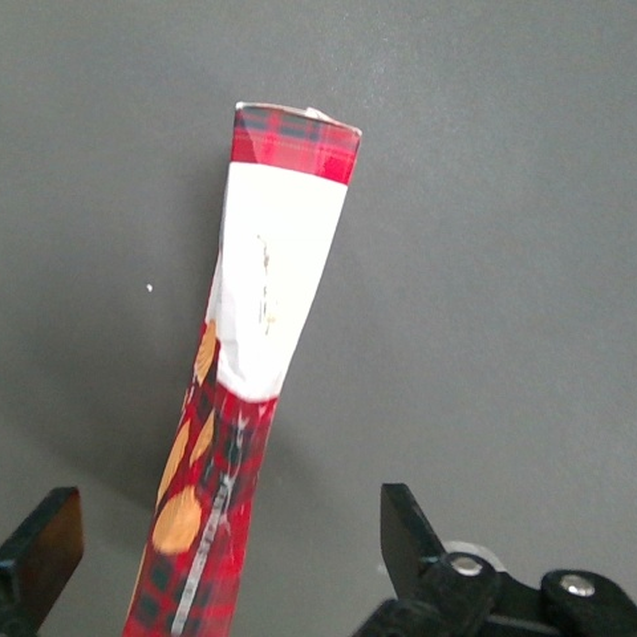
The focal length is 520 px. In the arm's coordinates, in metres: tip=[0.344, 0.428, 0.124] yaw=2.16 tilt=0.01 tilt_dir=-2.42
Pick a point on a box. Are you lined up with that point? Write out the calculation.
Box: at (275, 266)
Spot straight below the gripper: (229, 471)
Offset right in the picture ≈ 0.016 m
Offset up in the picture ≈ 0.070 m
Picture right, in the arm's axes = (cos(yaw), sin(yaw)) = (cos(2.16), sin(2.16)) = (-0.556, 0.831)
Picture up, in the arm's axes = (-sin(yaw), cos(yaw)) = (-0.831, -0.556)
Move = offset right × picture right + offset up × picture up = 0.016 × (-0.556, 0.831) + 0.070 × (-0.831, -0.556) = (-0.067, -0.026) m
Target = tip + move = (0.344, 0.428) + (-0.067, -0.026) = (0.277, 0.402) m
Length of the move = √((-0.067)² + (-0.026)²) = 0.072 m
Lined up (within 0.02 m)? 0.072 ≥ 0.02, so no
